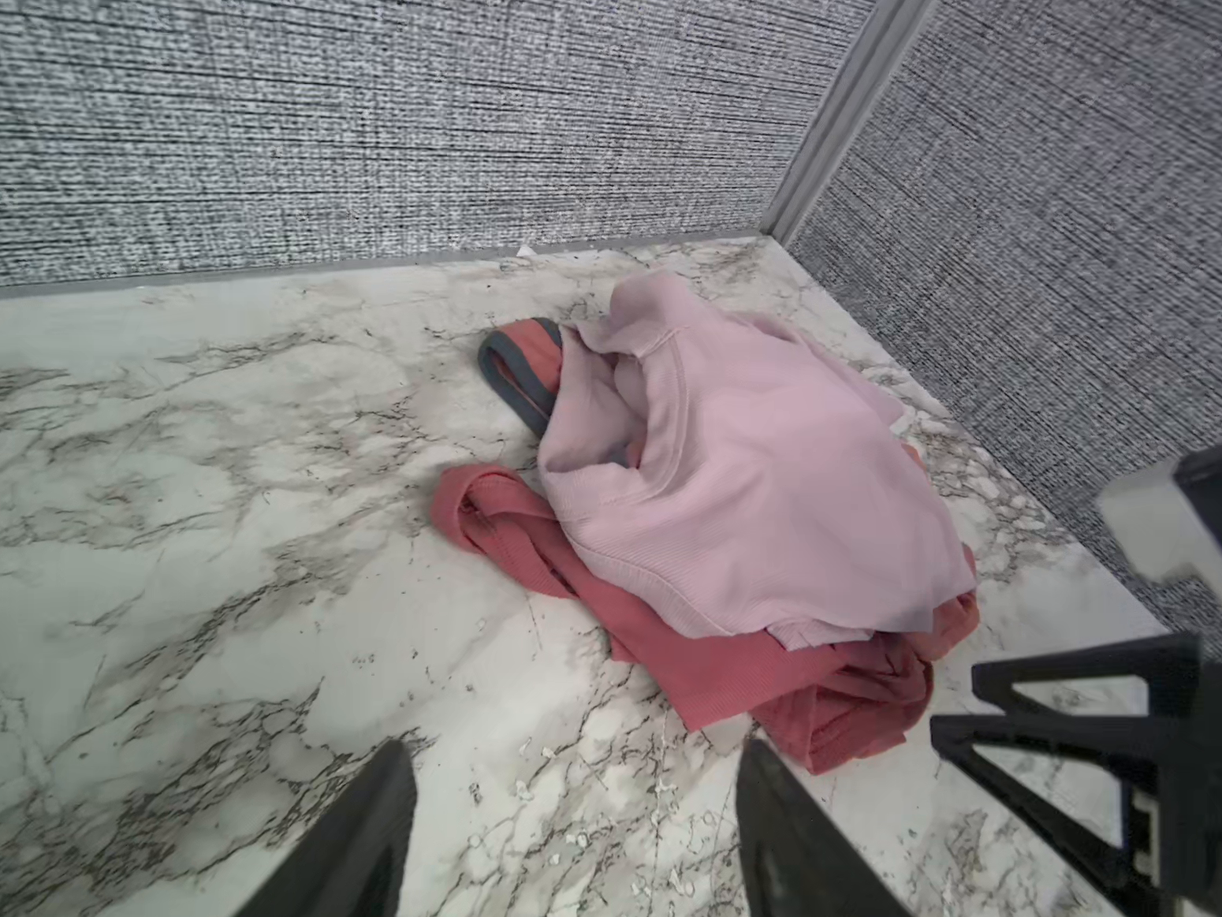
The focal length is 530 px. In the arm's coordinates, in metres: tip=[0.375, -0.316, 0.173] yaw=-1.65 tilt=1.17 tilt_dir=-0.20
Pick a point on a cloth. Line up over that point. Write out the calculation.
Cloth: at (834, 699)
Spot straight below the gripper: (453, 865)
Error right in the image ≈ 0.197 m
Error up in the image ≈ 0.071 m
Image right, in the arm's axes = (cos(yaw), sin(yaw)) = (cos(-1.65), sin(-1.65)) = (-0.079, -0.997)
Image up, in the arm's axes = (-sin(yaw), cos(yaw)) = (0.997, -0.079)
Move = error right × image right + error up × image up = 0.197 × (-0.079, -0.997) + 0.071 × (0.997, -0.079) = (0.055, -0.202) m
Target = tip + move = (0.375, -0.316) + (0.055, -0.202) = (0.430, -0.518) m
Length of the move = √(0.055² + (-0.202)²) = 0.209 m
Lined up to begin with (within 0.02 m)? 0.209 ≥ 0.02, so no
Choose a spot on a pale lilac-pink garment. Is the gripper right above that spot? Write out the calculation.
Pale lilac-pink garment: at (776, 522)
Spot straight below the gripper: (453, 865)
Error right in the image ≈ 0.148 m
Error up in the image ≈ 0.138 m
Image right, in the arm's axes = (cos(yaw), sin(yaw)) = (cos(-1.65), sin(-1.65)) = (-0.079, -0.997)
Image up, in the arm's axes = (-sin(yaw), cos(yaw)) = (0.997, -0.079)
Move = error right × image right + error up × image up = 0.148 × (-0.079, -0.997) + 0.138 × (0.997, -0.079) = (0.126, -0.158) m
Target = tip + move = (0.375, -0.316) + (0.126, -0.158) = (0.501, -0.474) m
Length of the move = √(0.126² + (-0.158)²) = 0.202 m
Lined up (within 0.02 m)? 0.202 ≥ 0.02, so no
